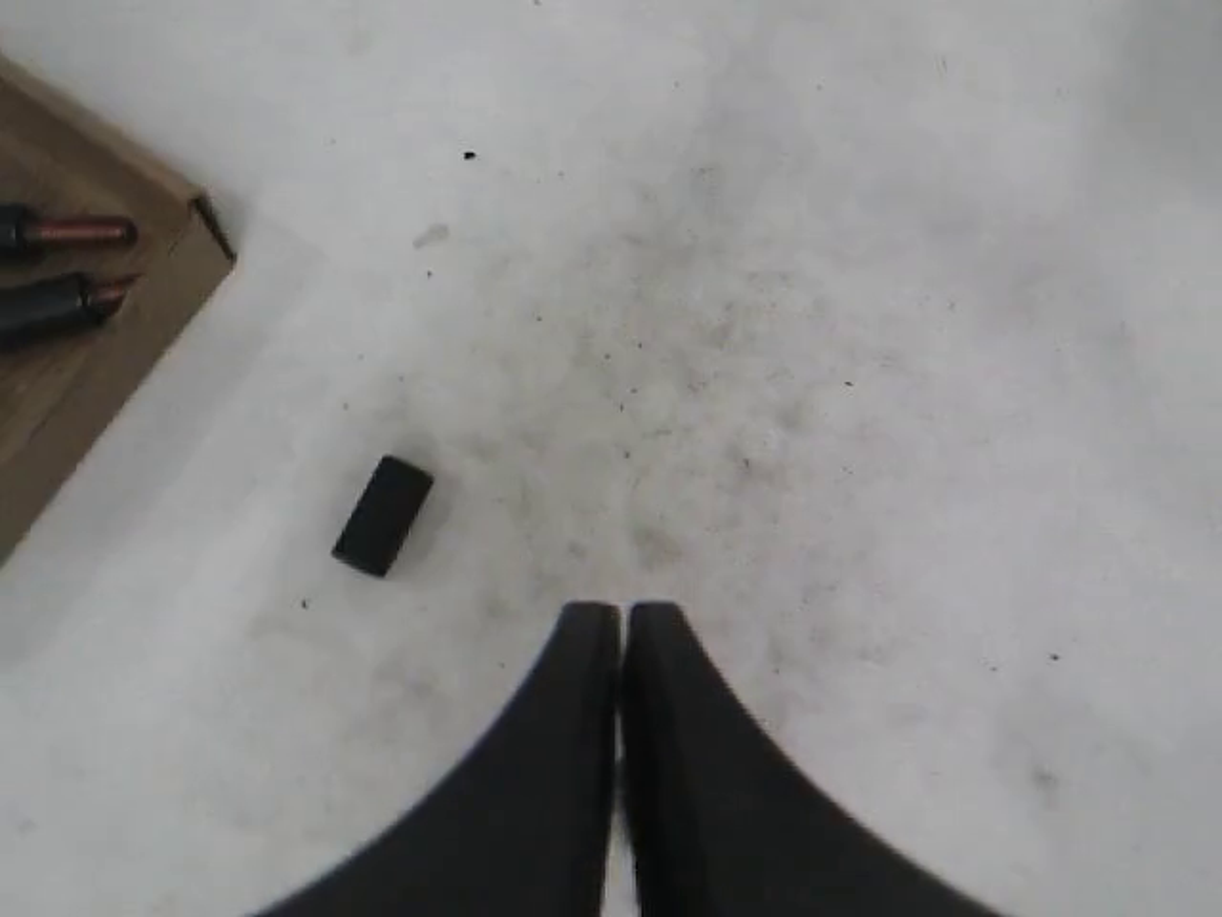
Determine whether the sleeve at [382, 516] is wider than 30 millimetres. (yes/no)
No.
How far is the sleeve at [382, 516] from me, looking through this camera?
The depth is 28.7 centimetres.
